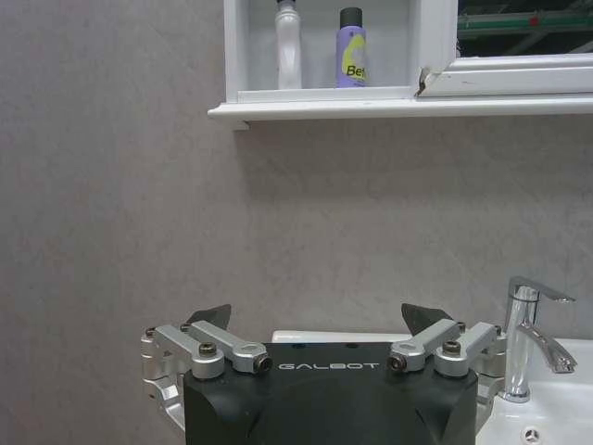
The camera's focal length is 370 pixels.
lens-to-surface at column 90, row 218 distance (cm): 68.4
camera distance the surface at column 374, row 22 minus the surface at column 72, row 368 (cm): -13.1
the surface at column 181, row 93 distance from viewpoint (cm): 63.9
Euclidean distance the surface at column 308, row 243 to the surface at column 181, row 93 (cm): 34.8
